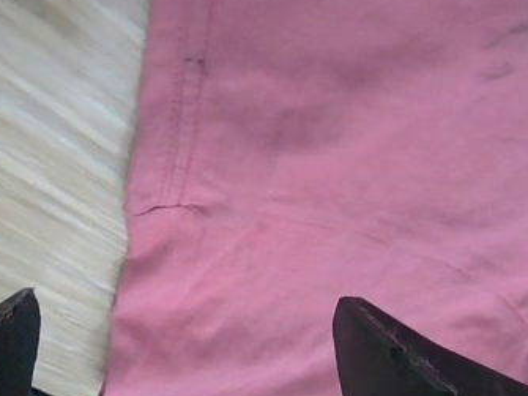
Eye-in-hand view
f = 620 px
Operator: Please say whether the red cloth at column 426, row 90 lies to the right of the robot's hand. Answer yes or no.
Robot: yes
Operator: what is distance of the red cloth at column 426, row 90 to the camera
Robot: 20.0 centimetres
